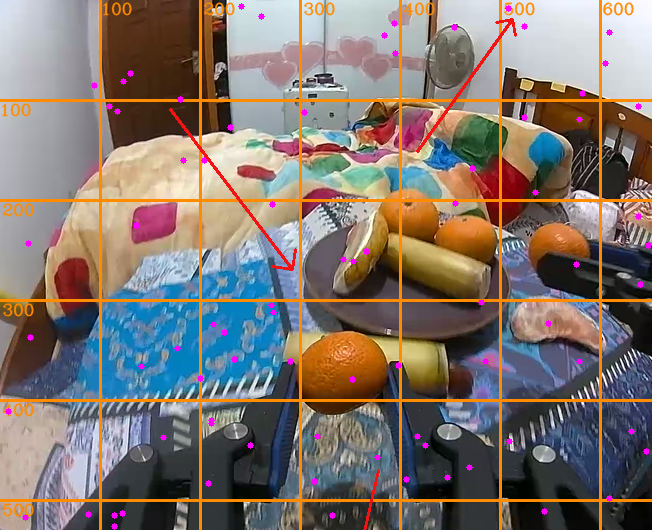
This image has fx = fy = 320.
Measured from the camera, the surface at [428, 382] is 18.1 cm away.
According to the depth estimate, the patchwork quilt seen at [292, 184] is 51.7 cm from the camera.
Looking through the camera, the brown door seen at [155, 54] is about 178.9 cm away.
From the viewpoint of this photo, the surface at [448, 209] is 58.7 cm away.
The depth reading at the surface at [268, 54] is 164.9 cm.
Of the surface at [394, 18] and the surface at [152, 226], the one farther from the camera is the surface at [394, 18].
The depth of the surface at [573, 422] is 15.3 cm.
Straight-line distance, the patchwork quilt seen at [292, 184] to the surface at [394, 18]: 198.1 cm.
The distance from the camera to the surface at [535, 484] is 4.8 cm.
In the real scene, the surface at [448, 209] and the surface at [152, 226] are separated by 54.7 cm, point to point.
